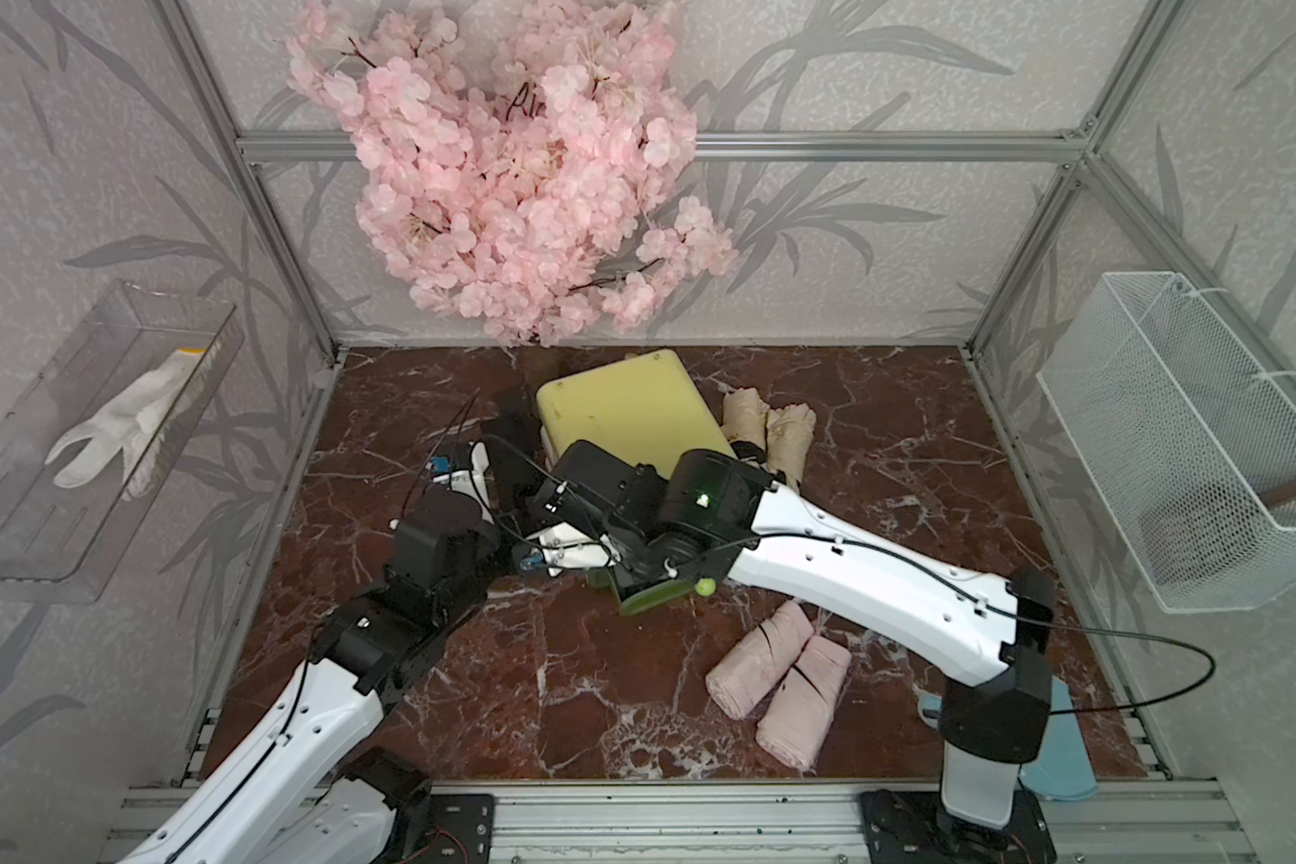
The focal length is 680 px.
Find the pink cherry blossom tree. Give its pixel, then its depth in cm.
(536, 171), 71.5 cm
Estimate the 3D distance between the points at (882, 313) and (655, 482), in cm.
86.2
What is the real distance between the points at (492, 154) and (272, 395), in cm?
62.3
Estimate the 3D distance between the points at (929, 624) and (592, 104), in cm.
52.1
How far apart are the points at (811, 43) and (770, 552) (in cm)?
72.3
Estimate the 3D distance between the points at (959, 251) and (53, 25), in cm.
121.3
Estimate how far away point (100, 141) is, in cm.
74.4
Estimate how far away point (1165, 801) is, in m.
0.786
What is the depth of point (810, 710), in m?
0.803
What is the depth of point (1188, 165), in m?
0.820
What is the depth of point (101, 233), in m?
0.746
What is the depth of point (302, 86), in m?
0.592
